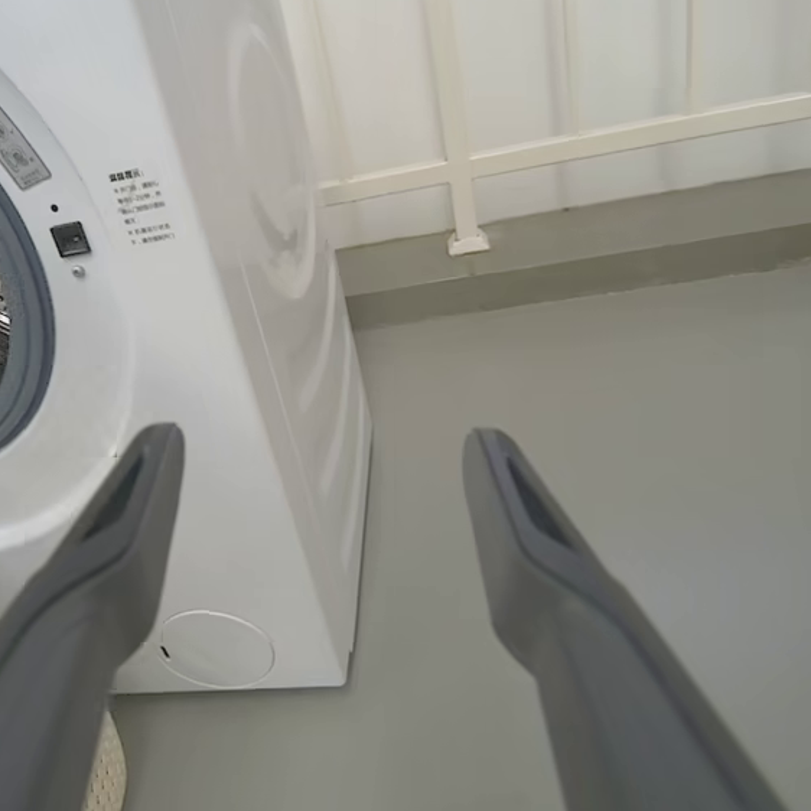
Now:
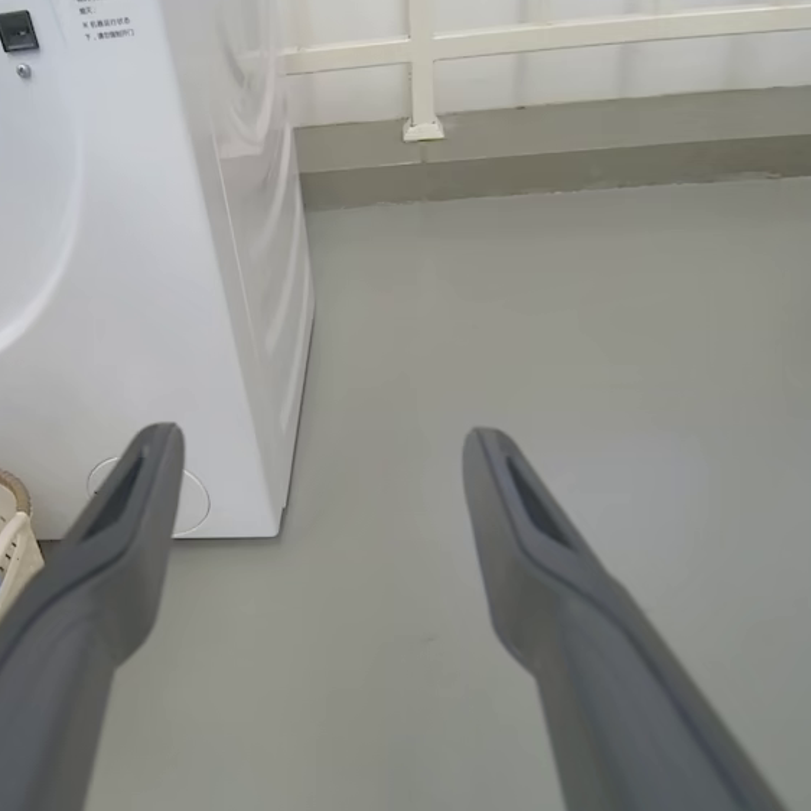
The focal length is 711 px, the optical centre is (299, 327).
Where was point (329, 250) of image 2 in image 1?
[383, 368]
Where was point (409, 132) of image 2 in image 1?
[454, 246]
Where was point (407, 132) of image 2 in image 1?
[452, 246]
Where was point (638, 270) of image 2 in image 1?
[703, 373]
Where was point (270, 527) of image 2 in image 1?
[338, 675]
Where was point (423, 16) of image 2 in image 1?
[458, 137]
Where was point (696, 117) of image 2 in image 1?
[746, 206]
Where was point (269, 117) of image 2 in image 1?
[312, 264]
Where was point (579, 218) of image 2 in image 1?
[636, 320]
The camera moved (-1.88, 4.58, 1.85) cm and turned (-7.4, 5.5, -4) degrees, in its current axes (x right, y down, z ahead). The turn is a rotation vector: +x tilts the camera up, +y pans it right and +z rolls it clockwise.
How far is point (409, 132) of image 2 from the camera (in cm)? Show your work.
Match in image 1: (454, 246)
Lens distortion: small
With the camera's turn undone = (454, 246) rotated by (7.4, -5.5, 4) degrees = (395, 162)
Disparity in y = 162 - 132 = 30 px
Pixels from centre = 162 - 327 = -165 px
Depth = (focal length * move down - pixels from centre * move ahead) / disparity = (711 * 4.58 - (-165) * 1.85) / 30 = (3256.38 - (-305.25)) / 30 = 3561.63 / 30 = 118.7 cm
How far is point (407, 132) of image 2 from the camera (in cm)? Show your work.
Match in image 1: (452, 246)
Lens distortion: small
With the camera's turn undone = (452, 246) rotated by (7.4, -5.5, 4) degrees = (393, 162)
Disparity in y = 162 - 132 = 30 px
Pixels from centre = 162 - 327 = -165 px
Depth = (focal length * move down - pixels from centre * move ahead) / disparity = (711 * 4.58 - (-165) * 1.85) / 30 = (3256.38 - (-305.25)) / 30 = 3561.63 / 30 = 118.7 cm
